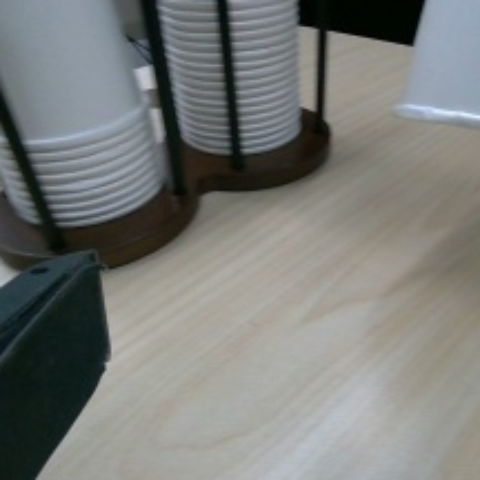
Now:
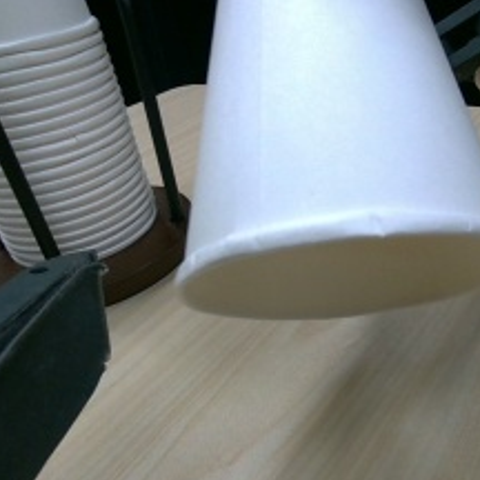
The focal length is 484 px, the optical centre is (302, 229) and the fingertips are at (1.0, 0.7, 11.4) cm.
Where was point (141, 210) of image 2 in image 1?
[292, 120]
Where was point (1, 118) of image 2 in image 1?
[229, 22]
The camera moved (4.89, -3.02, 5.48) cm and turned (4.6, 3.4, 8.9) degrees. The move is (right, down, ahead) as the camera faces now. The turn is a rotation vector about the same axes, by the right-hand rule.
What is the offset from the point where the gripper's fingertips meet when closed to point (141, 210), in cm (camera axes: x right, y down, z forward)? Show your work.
In image 1: (292, 120)
Lens distortion: small
Without the rotation = (292, 120) rotated by (-4.6, -3.4, -8.9) degrees = (250, 165)
Disparity in x = 250 - 141 = 109 px
Pixels from centre = 250 - 302 = -52 px
Depth = (focal length * move right - pixels from centre * move ahead) / disparity = (484 * 4.89 - (-52) * 5.48) / 109 = (2366.76 - (-284.96)) / 109 = 2651.72 / 109 = 24.3 cm
Right of the camera = (x - centre x) * depth / focal length = (141 - 302) * 24.3 / 484 = -8.1 cm
Down from the camera = (y - centre y) * depth / focal length = (210 - 229) * 24.3 / 484 = -1.0 cm
Offset = (right, down, depth) - fingertips = (-8.1, -1.0, 24.3) - (1.0, 0.7, 11.4) = (-9.1, -1.7, 12.9) cm
Between the fingers? no
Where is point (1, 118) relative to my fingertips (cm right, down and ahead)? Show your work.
In image 1: (229, 22)
Lens distortion: small
Without the rotation = (229, 22) rotated by (-4.6, -3.4, -8.9) degrees = (174, 80)
Disparity in x = 174 - 1 = 173 px
Pixels from centre = 174 - 302 = -128 px
Depth = (focal length * move right - pixels from centre * move ahead) / disparity = (484 * 4.89 - (-128) * 5.48) / 173 = (2366.76 - (-701.44)) / 173 = 3068.2 / 173 = 17.7 cm
Right of the camera = (x - centre x) * depth / focal length = (1 - 302) * 17.7 / 484 = -11.0 cm
Down from the camera = (y - centre y) * depth / focal length = (118 - 229) * 17.7 / 484 = -4.1 cm
Offset = (right, down, depth) - fingertips = (-11.0, -4.1, 17.7) - (1.0, 0.7, 11.4) = (-12.0, -4.8, 6.3) cm
Between the fingers? no
